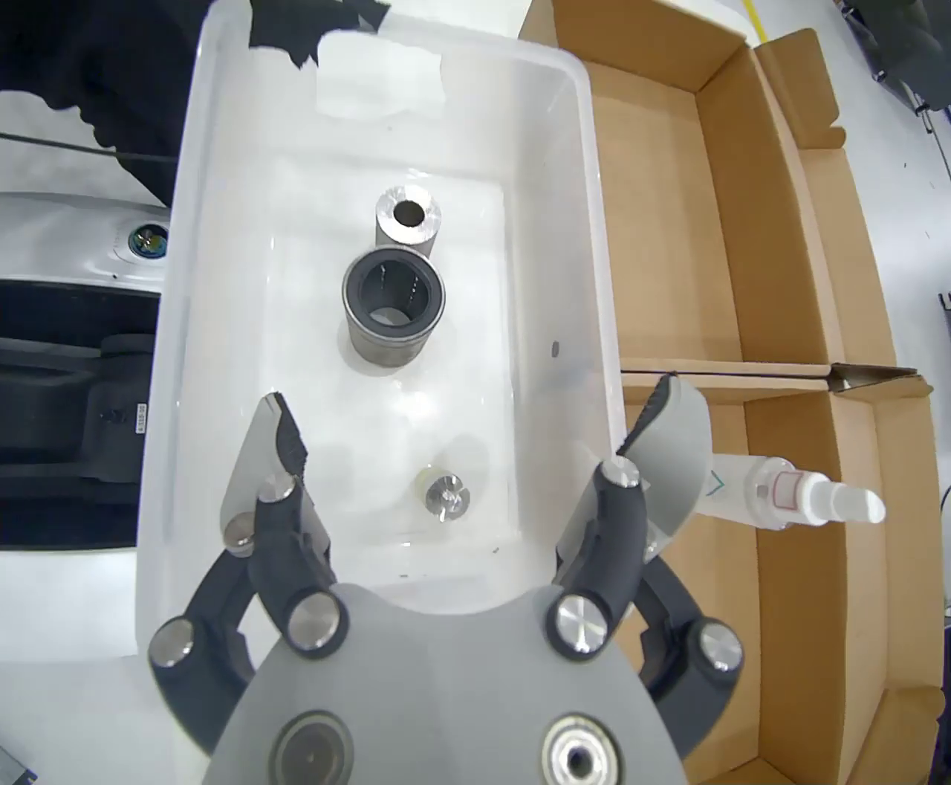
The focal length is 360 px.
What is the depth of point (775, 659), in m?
0.263
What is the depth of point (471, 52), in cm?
17.5
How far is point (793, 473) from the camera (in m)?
0.172
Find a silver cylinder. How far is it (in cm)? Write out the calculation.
Location: (407, 211)
Edges: (375, 210), (440, 225)
Span in the image = √((440 − 375)² + (225 − 210)²) = 67 px
Real span ≈ 3.8 cm
Distance = focal length × real span ÷ span in the image = 360 × 3.8 ÷ 67 = 20.4 cm
